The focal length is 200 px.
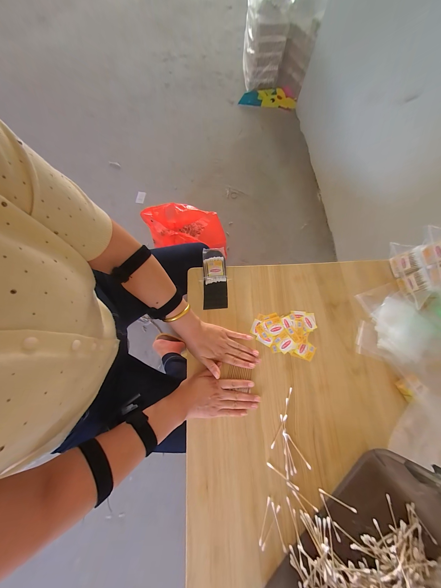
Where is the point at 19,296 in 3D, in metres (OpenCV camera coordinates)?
(-0.179, 0.002, 0.176)

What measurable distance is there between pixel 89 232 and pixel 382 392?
0.63 m

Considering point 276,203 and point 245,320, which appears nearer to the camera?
point 245,320

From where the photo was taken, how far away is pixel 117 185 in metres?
1.33

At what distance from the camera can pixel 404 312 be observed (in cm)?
47.8

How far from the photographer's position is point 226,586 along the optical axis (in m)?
0.34

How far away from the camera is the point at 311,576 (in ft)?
1.09

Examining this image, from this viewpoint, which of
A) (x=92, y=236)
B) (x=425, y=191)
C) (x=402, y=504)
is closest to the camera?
(x=92, y=236)

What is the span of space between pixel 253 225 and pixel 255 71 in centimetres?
117.9

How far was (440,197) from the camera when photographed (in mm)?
926

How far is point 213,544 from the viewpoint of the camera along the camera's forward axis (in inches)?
14.31

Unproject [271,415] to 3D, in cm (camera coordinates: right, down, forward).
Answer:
(11.0, 26.3, 42.6)

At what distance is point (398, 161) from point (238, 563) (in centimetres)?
159.4

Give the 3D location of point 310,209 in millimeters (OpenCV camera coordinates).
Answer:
(538, -504, 1179)

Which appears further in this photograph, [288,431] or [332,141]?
[332,141]

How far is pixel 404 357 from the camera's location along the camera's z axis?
44.4cm

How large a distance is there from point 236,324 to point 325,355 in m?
0.22

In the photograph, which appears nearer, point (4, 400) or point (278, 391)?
point (4, 400)

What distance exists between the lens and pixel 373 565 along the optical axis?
0.34m

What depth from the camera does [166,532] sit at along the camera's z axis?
796 millimetres

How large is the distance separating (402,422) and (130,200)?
1614 mm

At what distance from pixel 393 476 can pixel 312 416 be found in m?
0.17

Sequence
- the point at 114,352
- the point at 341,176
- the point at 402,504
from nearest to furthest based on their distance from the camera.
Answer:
the point at 114,352
the point at 402,504
the point at 341,176
